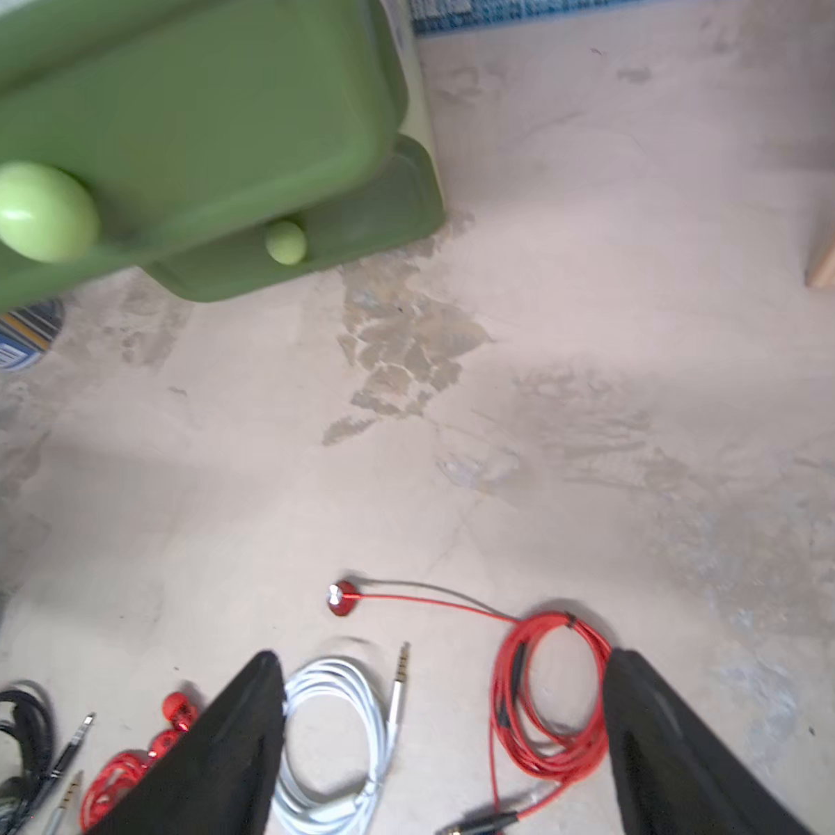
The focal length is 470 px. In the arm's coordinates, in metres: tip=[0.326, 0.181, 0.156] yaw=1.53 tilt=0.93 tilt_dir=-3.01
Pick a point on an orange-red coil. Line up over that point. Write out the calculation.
Orange-red coil: pixel (550, 694)
Spot straight below the gripper: (515, 668)
Offset right in the picture ~ 0.014 m
Offset up in the picture ~ -0.009 m
Picture right, in the arm's axes = (cos(yaw), sin(yaw)) = (cos(1.53), sin(1.53)) = (0.041, 0.999)
Picture up, in the arm's axes = (-sin(yaw), cos(yaw)) = (-0.999, 0.041)
Move = offset right * picture right + offset up * picture up = 0.014 * (0.041, 0.999) + (-0.009) * (-0.999, 0.041) = (0.010, 0.014) m
Goal = tip + move = (0.326, 0.181) + (0.010, 0.014) = (0.336, 0.195) m
Distance to move = sqrt(0.010**2 + 0.014**2) = 0.017 m
Lined up before the move (within 0.02 m)? 0.017 < 0.02, so yes
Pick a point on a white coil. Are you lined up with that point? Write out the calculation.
White coil: pixel (343, 738)
Spot straight below the gripper: (515, 668)
Offset right in the picture ~ -0.087 m
Offset up in the picture ~ -0.030 m
Picture right, in the arm's axes = (cos(yaw), sin(yaw)) = (cos(1.53), sin(1.53)) = (0.041, 0.999)
Picture up, in the arm's axes = (-sin(yaw), cos(yaw)) = (-0.999, 0.041)
Move = offset right * picture right + offset up * picture up = -0.087 * (0.041, 0.999) + (-0.030) * (-0.999, 0.041) = (0.026, -0.088) m
Goal = tip + move = (0.326, 0.181) + (0.026, -0.088) = (0.352, 0.093) m
Distance to move = sqrt(0.026**2 + (-0.088)**2) = 0.092 m
Lined up (within 0.02 m)? 0.092 >= 0.02, so no
